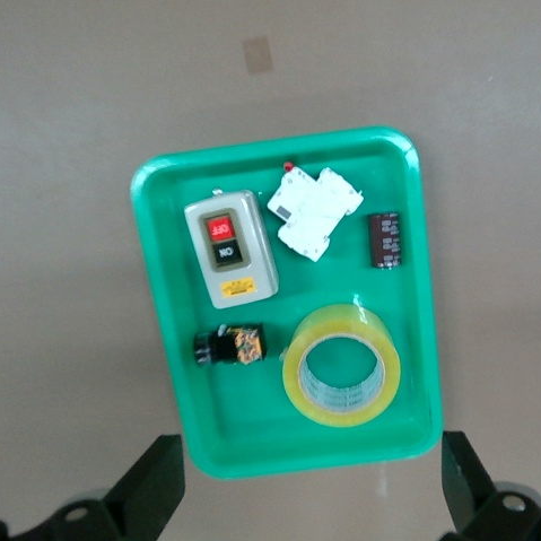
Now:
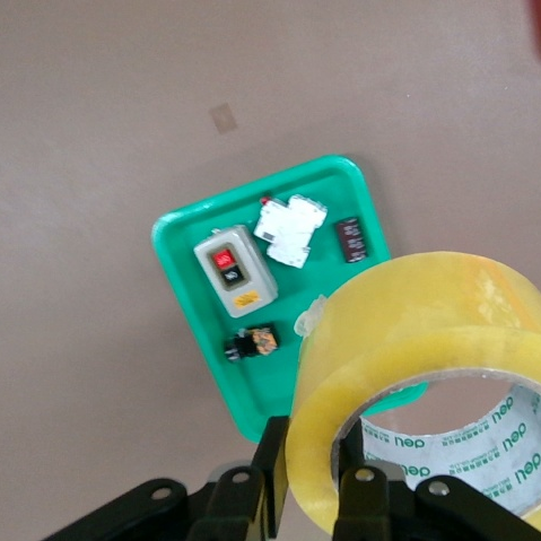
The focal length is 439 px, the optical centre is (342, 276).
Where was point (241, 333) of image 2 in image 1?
[220, 331]
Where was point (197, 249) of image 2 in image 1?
[188, 209]
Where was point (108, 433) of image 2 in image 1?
[17, 427]
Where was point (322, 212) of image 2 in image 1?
[359, 196]
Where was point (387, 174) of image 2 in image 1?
[445, 169]
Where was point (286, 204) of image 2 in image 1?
[315, 177]
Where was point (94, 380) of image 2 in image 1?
[13, 355]
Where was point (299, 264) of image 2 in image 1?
[315, 257]
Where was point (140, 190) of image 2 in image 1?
[130, 122]
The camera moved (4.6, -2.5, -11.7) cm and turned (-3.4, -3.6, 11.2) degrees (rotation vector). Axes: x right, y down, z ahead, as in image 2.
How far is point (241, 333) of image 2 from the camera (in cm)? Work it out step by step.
Match in image 1: (220, 331)
Lens distortion: small
With the camera's turn undone = (220, 331) rotated by (3.4, 3.6, -11.2) degrees = (260, 324)
Shift in x = 260 - 241 = 19 px
Pixels from centre = 260 - 342 = -82 px
Depth = (focal length × move right - pixels from centre × move ahead) / shift = (439 × 4.6 - (-82) × (-11.7)) / 19 = (2019.4 - 959.4) / 19 = 1060 / 19 = 55.8 cm
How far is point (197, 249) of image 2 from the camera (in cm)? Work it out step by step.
Match in image 1: (188, 209)
Lens distortion: small
With the camera's turn undone = (188, 209) rotated by (3.4, 3.6, -11.2) degrees = (205, 212)
Shift in y = 212 - 249 = -37 px
Pixels from centre = 212 - 276 = -64 px
Depth = (focal length × move down - pixels from centre × move ahead) / shift = (439 × (-2.5) - (-64) × (-11.7)) / (-37) = (-1097.5 - 748.8) / (-37) = -1846.3 / (-37) = 49.9 cm
